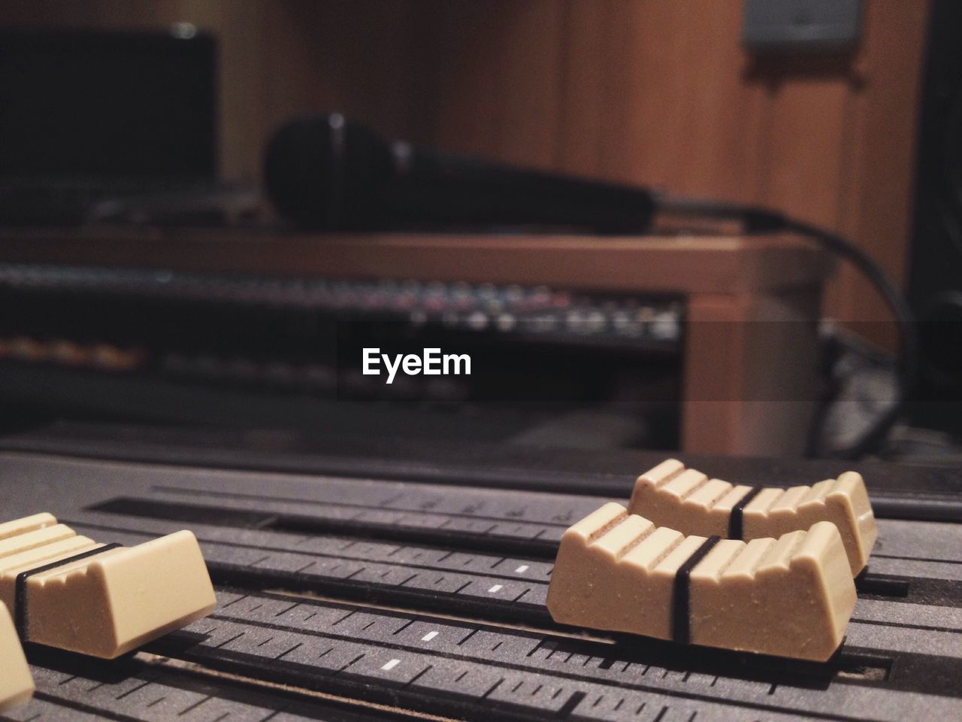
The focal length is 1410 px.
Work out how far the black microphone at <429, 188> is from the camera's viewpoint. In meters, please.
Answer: About 0.579 meters.
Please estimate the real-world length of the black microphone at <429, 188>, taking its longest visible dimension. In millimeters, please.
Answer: About 160 millimeters.
